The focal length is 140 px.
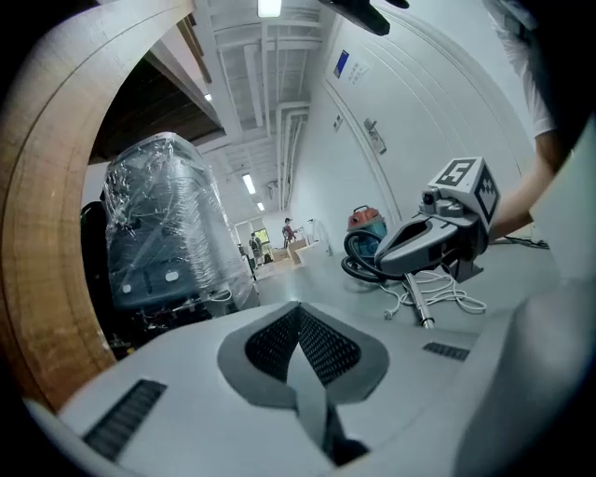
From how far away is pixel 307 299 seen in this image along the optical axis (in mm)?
845

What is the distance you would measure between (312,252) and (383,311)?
255.0 cm

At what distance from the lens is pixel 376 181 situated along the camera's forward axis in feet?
3.872

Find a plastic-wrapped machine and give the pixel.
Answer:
[163,223]

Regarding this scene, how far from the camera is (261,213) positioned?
5.054 m

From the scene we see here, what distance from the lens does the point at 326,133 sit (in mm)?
1642

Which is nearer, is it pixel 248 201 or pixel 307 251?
pixel 307 251

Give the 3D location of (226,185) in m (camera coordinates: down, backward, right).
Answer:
(-1.353, -3.495, -1.939)

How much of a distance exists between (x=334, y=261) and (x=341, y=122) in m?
1.606

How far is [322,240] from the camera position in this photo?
3106mm

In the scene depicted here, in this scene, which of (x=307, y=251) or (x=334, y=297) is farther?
(x=307, y=251)

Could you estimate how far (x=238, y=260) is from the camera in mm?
791

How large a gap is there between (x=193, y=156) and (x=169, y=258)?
0.512m

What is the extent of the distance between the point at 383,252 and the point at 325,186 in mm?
2352

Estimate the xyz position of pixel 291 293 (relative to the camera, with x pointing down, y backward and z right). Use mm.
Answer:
(455, -1039, -52)

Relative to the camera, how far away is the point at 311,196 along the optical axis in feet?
10.360

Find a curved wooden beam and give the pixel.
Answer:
(41, 214)

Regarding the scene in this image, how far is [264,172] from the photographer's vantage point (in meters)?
3.909

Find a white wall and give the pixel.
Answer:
[420,102]

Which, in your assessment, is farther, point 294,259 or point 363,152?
point 294,259
